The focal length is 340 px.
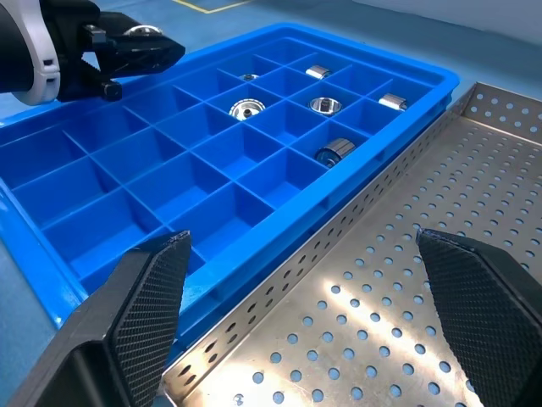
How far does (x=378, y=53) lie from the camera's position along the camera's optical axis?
1.184ft

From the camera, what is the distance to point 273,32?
0.411 meters

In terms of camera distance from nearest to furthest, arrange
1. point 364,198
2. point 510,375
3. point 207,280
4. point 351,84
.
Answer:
point 510,375 → point 207,280 → point 364,198 → point 351,84

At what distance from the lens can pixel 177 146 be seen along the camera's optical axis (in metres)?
0.276

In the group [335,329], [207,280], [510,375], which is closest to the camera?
[510,375]

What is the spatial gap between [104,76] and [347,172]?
0.631 feet

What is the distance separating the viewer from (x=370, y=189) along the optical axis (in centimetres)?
25.3

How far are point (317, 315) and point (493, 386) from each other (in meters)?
0.155

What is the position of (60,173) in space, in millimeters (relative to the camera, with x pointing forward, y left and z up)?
(248, 153, 21)

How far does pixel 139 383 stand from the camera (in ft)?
0.218

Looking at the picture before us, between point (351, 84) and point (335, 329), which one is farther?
point (351, 84)

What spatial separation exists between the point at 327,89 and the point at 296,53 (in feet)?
0.306

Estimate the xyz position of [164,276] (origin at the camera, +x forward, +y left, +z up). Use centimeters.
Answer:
(8.0, 2.4, -1.8)

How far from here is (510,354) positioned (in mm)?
65

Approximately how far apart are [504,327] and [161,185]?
0.777 ft

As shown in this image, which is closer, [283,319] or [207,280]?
[207,280]

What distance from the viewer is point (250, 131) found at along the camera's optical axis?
298 millimetres

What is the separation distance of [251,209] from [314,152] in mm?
94

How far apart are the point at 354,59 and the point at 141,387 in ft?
1.270

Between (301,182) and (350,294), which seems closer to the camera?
(350,294)

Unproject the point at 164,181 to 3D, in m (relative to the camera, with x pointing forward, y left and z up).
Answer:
(0.262, 0.079, 0.016)

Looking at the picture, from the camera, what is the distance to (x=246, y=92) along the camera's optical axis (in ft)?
1.151

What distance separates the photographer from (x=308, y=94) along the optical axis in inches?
13.75
